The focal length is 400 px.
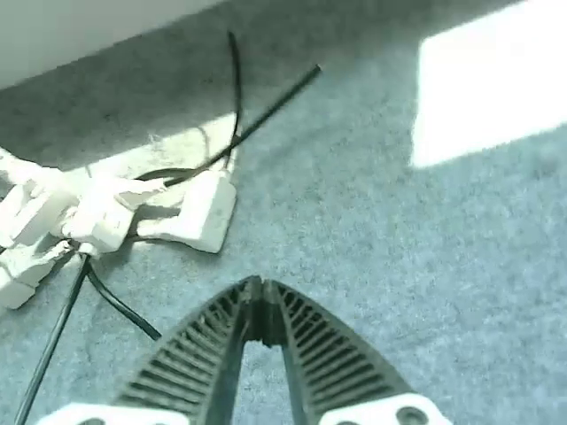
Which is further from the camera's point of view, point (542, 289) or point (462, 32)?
point (462, 32)

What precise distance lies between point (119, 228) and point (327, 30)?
0.218 metres

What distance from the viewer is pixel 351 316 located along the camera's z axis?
0.249m

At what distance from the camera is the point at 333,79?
30.3 cm

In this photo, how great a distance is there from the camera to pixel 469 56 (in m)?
0.287

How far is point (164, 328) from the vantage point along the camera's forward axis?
0.266 m

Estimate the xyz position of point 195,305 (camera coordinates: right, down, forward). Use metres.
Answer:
(-0.066, 0.062, 0.268)

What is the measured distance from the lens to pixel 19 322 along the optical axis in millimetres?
286

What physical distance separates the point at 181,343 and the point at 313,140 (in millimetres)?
219

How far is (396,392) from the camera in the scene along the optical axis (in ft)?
0.270

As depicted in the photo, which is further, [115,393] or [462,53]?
[462,53]

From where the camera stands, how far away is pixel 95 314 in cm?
27.8

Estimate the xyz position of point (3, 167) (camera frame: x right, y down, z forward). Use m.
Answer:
(-0.193, -0.030, 0.266)

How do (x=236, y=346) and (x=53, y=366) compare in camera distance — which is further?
(x=53, y=366)

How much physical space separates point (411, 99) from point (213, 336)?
0.800 feet

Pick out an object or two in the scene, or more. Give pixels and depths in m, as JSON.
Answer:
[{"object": "plugs", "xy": [53, 217], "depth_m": 0.271}, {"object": "power strip", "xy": [196, 213], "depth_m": 0.256}]

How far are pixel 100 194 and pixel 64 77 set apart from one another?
5.80 inches

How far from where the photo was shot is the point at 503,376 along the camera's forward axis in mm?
225
